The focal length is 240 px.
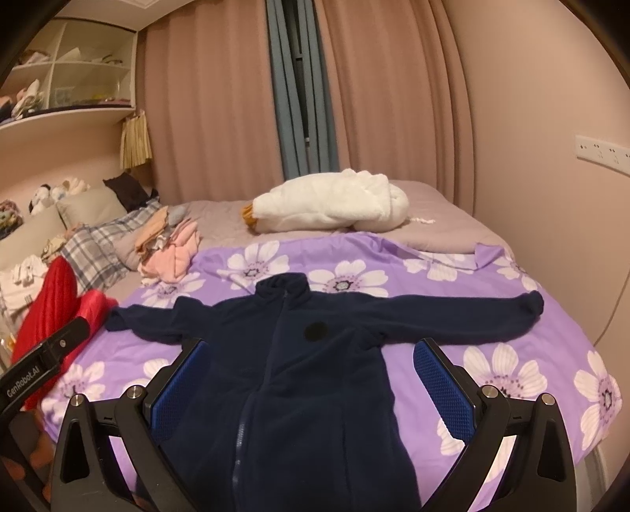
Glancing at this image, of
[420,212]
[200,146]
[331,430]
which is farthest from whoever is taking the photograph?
[200,146]

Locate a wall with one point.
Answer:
(551,157)

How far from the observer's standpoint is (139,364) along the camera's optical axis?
400 millimetres

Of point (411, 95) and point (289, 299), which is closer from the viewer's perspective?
point (289, 299)

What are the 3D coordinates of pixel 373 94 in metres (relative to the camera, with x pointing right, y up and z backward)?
(0.344, 0.986, -1.074)

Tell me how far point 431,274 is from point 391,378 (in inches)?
13.70

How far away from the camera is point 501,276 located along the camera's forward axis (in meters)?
0.504

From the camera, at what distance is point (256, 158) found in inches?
51.47

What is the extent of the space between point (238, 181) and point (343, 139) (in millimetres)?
676

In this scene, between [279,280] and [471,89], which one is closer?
[279,280]

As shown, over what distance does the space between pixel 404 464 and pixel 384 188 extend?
725 millimetres

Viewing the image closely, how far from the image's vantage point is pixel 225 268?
73.7cm

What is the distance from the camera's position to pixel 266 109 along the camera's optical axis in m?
1.160

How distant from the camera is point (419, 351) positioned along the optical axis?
103 mm

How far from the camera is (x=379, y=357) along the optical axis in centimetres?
36.2

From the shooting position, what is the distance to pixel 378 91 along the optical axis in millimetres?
1061

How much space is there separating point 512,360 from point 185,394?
457 mm

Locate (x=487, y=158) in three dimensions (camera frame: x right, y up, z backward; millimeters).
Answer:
(1027, 650, -1040)
